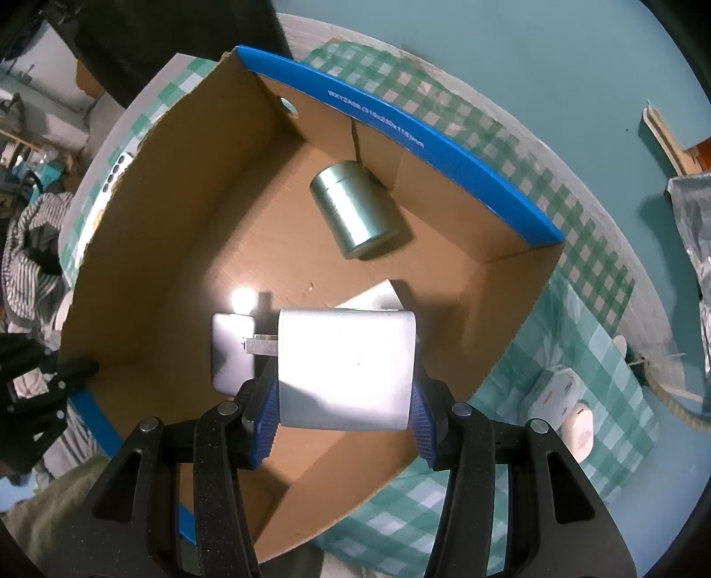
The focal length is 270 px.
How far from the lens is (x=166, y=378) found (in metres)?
0.230

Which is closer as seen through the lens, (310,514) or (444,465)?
(444,465)

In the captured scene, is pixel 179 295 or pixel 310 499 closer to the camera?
pixel 310 499

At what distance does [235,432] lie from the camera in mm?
69

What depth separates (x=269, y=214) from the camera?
0.729 feet

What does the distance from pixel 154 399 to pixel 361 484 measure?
225 millimetres

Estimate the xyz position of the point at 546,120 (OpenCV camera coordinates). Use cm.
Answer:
(43.9, -36.2, 38.7)

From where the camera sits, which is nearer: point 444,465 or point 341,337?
point 444,465

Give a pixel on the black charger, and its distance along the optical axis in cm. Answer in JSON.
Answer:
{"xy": [231, 351], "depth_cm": 18.4}

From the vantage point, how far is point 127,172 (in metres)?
0.120

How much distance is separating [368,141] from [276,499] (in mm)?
316

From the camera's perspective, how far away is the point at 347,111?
0.127 metres

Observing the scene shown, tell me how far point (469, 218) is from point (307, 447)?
0.733 ft

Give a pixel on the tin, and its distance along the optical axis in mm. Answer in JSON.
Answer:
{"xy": [355, 216], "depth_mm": 175}

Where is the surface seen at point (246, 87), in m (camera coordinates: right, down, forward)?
(-0.071, -0.144, 0.150)

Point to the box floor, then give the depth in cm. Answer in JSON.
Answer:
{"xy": [255, 248], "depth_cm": 22.3}

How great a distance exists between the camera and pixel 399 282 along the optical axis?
8.26 inches

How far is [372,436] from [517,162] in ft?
2.094

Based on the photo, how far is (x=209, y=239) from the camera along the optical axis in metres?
0.227

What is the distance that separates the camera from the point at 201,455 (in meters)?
0.053
